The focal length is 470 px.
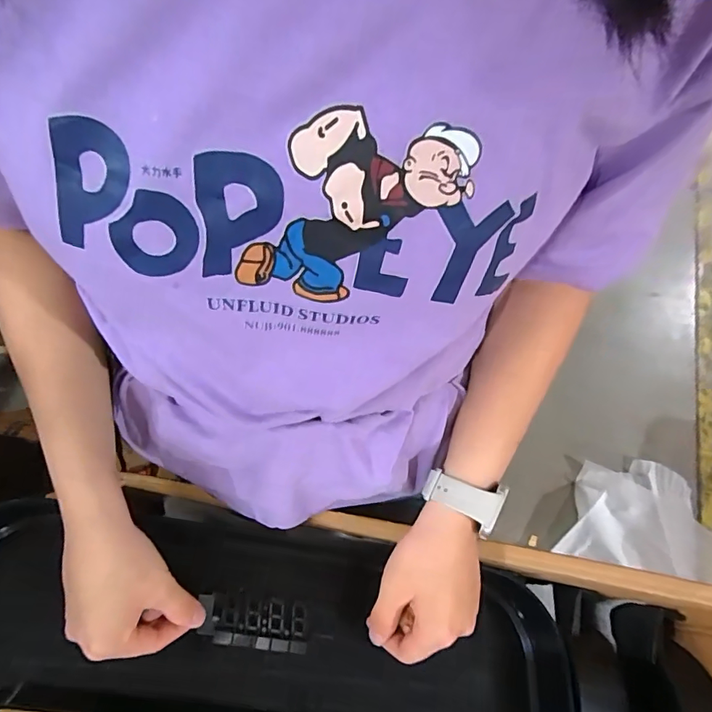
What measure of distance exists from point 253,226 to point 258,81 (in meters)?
0.046

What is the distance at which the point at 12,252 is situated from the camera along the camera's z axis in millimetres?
301

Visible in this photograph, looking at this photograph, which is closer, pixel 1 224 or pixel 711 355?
pixel 1 224

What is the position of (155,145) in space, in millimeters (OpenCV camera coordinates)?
(-69, -70, 162)

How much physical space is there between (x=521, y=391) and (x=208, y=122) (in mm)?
270

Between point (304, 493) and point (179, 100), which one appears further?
point (304, 493)

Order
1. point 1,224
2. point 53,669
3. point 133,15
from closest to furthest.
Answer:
point 133,15 → point 1,224 → point 53,669

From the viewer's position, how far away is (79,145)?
162mm

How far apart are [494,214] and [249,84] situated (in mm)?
96

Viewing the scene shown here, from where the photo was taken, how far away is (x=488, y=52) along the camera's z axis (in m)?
0.159

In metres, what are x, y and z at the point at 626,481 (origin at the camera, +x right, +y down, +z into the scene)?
(0.676, 0.329, 1.241)

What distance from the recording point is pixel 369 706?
0.351m

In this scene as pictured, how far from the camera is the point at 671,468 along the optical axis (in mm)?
1289

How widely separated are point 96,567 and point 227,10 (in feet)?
0.913

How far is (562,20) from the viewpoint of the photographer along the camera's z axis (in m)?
0.161

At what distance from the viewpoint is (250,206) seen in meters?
0.177

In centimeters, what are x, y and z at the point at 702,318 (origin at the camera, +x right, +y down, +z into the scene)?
(100.4, -9.2, 152.8)

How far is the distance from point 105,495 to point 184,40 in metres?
0.248

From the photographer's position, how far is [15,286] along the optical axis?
0.969 feet

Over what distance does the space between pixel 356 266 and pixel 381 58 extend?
6.6 centimetres

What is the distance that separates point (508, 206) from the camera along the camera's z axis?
7.39 inches

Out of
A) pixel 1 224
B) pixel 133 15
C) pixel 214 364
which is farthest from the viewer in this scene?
pixel 1 224

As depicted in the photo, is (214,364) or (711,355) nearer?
(214,364)
